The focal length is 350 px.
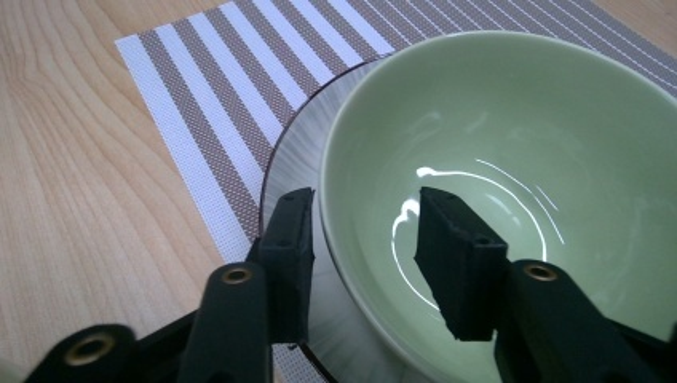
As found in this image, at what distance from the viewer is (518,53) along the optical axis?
131 mm

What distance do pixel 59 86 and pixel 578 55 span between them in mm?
266

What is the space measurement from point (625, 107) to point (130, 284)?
21.1 centimetres

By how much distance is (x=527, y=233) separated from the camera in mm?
155

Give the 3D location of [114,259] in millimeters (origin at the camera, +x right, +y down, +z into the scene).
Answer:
(-104, 32, 160)

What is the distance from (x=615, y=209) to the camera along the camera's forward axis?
13.1 centimetres

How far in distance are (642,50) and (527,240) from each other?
0.181 metres

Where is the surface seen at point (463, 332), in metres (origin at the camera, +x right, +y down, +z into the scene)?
(0.027, 0.031, 0.075)

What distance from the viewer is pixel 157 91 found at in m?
0.205

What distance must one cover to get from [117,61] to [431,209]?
22.3 cm

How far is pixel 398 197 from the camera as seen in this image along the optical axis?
0.159m

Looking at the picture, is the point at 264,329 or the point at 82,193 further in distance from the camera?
the point at 82,193

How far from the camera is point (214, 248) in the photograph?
163mm

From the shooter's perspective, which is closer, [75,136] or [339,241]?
[339,241]

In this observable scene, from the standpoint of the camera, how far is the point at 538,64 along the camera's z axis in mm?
131

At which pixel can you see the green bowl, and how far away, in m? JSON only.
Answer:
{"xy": [511, 184], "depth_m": 0.158}

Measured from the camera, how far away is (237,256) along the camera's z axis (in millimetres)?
162
